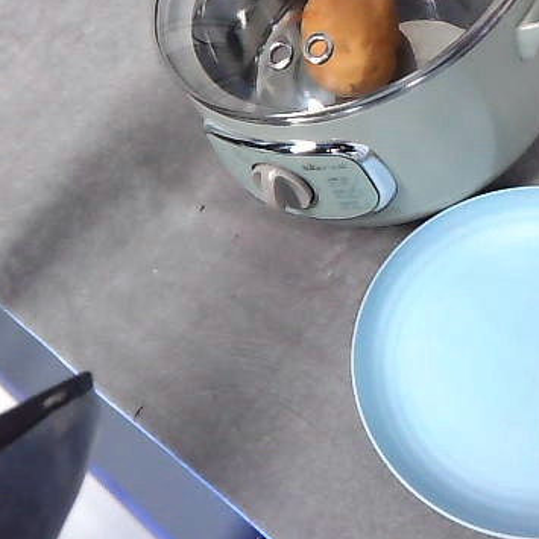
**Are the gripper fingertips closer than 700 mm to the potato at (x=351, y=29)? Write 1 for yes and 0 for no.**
1

